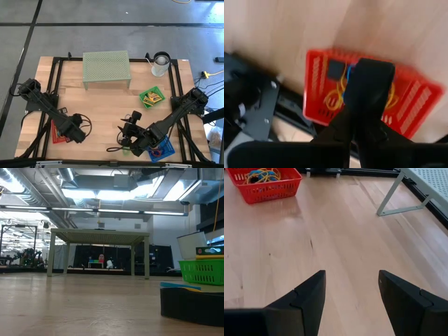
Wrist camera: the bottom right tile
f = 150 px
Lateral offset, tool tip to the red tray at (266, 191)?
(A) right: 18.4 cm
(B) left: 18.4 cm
B

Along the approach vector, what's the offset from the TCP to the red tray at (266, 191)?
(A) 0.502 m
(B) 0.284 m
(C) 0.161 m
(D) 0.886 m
B

